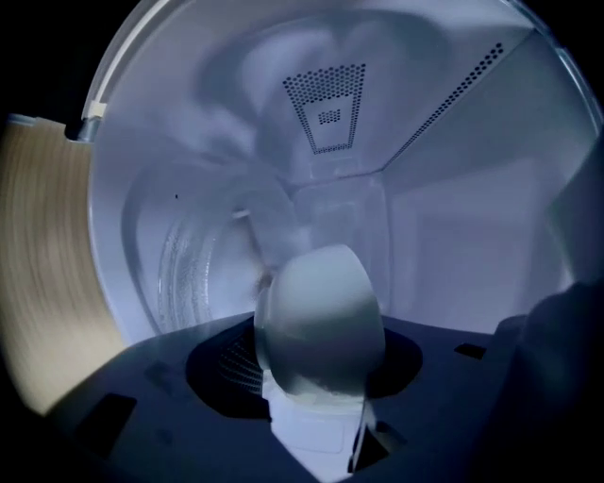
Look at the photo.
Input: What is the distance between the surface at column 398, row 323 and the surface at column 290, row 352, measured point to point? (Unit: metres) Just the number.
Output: 0.063
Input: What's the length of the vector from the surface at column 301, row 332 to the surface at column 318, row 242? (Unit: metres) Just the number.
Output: 0.199
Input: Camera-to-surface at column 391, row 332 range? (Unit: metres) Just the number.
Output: 0.061
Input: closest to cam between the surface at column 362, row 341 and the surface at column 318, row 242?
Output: surface at column 362, row 341
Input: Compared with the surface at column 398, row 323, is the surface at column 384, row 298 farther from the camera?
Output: yes
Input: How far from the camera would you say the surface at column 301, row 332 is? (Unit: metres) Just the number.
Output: 0.068
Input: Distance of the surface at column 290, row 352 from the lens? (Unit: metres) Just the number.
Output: 0.065
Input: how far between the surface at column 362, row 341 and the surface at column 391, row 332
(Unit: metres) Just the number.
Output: 0.017
